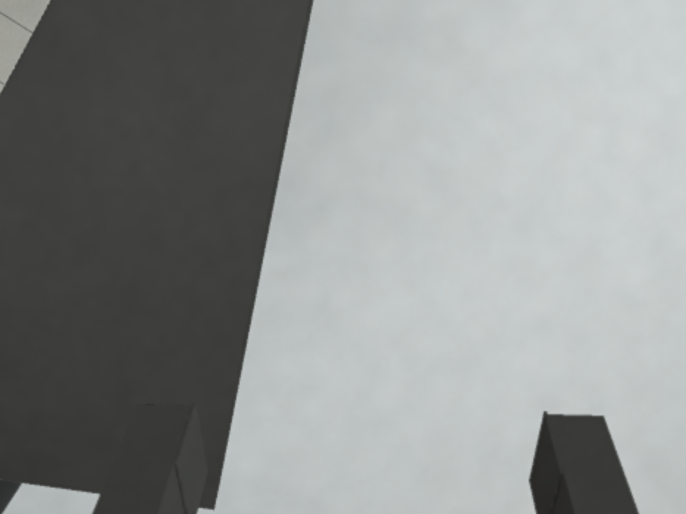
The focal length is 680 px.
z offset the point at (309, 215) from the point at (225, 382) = 33 in
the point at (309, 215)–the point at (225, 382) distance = 33 in
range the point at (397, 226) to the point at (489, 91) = 11 in
